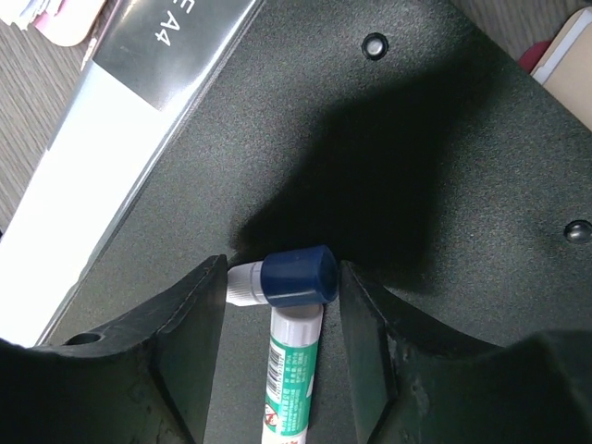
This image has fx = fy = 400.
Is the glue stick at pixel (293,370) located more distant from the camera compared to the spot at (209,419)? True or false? false
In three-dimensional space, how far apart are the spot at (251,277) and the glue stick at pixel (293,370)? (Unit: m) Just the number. 0.04
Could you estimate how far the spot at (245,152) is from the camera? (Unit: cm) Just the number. 14
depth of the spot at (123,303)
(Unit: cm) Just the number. 18
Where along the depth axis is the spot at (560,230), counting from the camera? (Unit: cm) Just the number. 13
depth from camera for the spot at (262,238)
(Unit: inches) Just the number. 6
